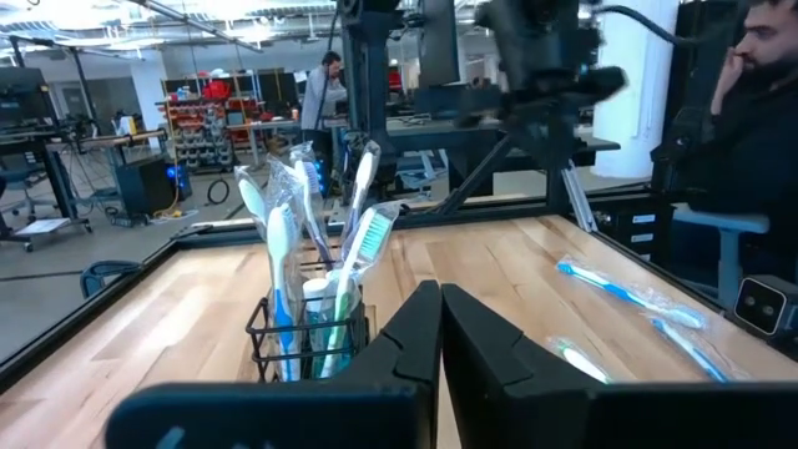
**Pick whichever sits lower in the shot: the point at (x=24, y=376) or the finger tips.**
the point at (x=24, y=376)

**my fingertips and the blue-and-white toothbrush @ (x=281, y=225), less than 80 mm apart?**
no

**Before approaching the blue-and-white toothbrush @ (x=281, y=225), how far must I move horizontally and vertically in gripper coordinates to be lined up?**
83 mm to the left / 24 mm down

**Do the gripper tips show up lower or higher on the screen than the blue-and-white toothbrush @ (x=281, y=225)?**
lower

